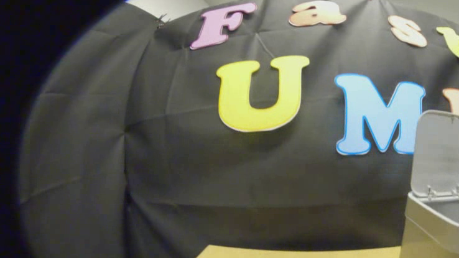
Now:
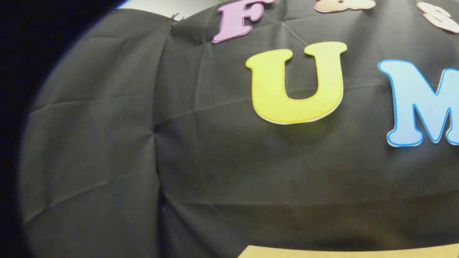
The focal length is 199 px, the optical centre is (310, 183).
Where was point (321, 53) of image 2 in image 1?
[285, 67]
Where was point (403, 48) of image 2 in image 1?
[362, 63]
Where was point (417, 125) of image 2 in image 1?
[366, 135]
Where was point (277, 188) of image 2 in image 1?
[235, 190]
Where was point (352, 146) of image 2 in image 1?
[305, 153]
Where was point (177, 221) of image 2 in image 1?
[143, 221]
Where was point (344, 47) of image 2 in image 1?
[307, 62]
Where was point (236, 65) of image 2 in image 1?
[208, 73]
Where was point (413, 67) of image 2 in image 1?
[369, 81]
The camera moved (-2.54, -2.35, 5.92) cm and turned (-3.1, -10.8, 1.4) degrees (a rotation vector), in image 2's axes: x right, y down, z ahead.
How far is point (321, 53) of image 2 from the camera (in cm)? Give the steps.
Match in image 1: (285, 67)
Lens distortion: too large to triangulate
Depth ≈ 52.4 cm
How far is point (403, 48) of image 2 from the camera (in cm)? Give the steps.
Match in image 1: (362, 63)
Lens distortion: too large to triangulate
Depth ≈ 47.3 cm
